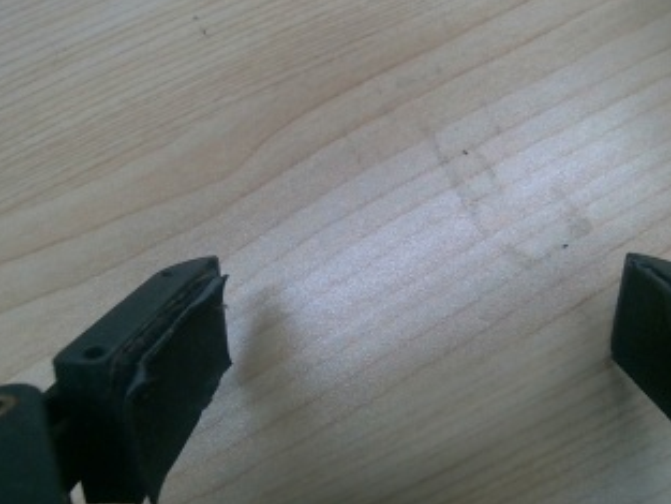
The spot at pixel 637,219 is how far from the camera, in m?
0.105 m or so.

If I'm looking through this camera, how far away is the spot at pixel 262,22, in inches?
5.2 in.

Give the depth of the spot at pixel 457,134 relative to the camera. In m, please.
Its depth is about 0.116 m.

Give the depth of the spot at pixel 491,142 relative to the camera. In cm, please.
It's about 11.4 cm away.

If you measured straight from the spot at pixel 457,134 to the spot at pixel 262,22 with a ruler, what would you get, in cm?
Roughly 6.5 cm.

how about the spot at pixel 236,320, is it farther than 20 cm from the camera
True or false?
false

